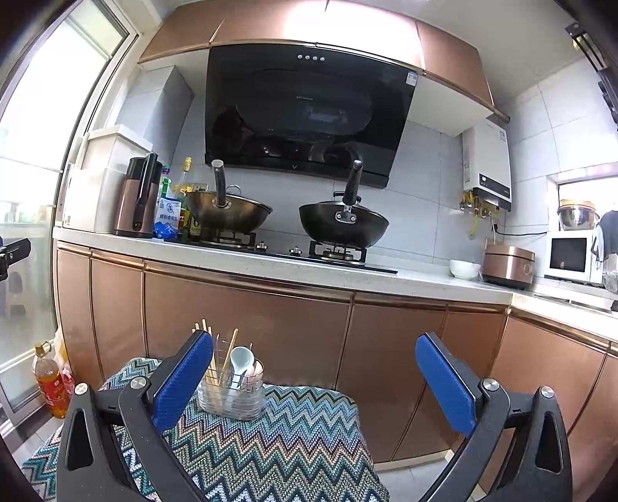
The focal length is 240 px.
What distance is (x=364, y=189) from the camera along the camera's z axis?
114.5cm

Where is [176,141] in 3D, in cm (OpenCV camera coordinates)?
(-76.3, -67.1, 102.3)

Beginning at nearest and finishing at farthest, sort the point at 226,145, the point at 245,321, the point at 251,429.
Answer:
the point at 251,429
the point at 245,321
the point at 226,145

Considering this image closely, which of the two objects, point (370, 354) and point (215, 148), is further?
point (215, 148)

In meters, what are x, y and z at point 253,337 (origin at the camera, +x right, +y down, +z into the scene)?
(-0.155, 0.190, 0.574)

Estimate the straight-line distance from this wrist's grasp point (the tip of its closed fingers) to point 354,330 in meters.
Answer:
0.492

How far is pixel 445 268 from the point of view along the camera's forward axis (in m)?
1.197

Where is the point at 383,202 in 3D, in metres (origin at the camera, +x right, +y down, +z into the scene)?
(0.352, -0.309, 1.158)

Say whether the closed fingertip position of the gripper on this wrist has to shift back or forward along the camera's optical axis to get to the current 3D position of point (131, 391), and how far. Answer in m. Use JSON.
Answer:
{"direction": "back", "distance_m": 0.071}

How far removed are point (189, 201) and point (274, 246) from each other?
0.489m

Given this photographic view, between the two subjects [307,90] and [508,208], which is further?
[508,208]

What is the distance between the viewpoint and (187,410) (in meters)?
0.393

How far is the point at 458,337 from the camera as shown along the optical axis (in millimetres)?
625

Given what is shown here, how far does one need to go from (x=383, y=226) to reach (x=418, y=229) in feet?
1.735

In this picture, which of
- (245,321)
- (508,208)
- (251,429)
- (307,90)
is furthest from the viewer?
(508,208)

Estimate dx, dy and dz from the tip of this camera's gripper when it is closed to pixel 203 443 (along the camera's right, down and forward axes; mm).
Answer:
(-211, 304, 186)

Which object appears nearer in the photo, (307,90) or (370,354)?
(370,354)

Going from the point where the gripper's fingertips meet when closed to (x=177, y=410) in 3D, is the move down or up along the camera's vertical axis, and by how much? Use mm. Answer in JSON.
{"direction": "down", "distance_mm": 24}

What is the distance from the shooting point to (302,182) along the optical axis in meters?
1.121

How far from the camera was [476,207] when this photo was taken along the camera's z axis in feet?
3.723

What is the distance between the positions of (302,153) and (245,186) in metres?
0.327

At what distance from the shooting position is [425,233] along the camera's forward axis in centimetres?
118.5

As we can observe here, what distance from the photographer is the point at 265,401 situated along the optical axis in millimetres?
461

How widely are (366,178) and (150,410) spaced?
3.804 feet

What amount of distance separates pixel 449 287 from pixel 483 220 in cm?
96.0

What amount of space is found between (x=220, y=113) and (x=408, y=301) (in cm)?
103.9

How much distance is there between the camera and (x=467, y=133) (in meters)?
1.059
